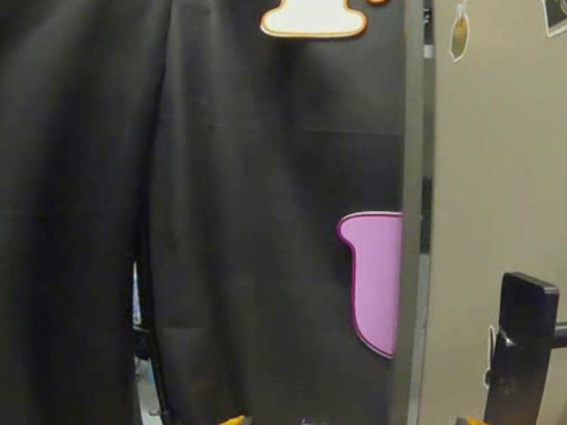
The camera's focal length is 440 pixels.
Prompt: what depth is the spot at pixel column 322, row 51 at
Measure in cm.
Response: 68.2 centimetres or so.

Prompt: Looking at this photo, what's the depth of the spot at pixel column 214, row 132 in cm?
Response: Roughly 73.1 centimetres.

Prompt: Range to the spot at pixel column 156, row 257 in cm?
Response: The depth is 72.6 centimetres.

Prompt: Which of the spot at pixel column 2, row 353 or the spot at pixel column 338, row 70 is the shorter distance from the camera?
Response: It looks like the spot at pixel column 2, row 353 is nearer.

Prompt: How distant is the spot at pixel column 214, row 132 from the spot at pixel column 247, row 136 in cm?
Response: Around 5.7 centimetres, point to point.

Prompt: Give the depth of the spot at pixel column 247, row 136 relative to the camera. Measure in cm.
Response: I'd say 73.0 centimetres.

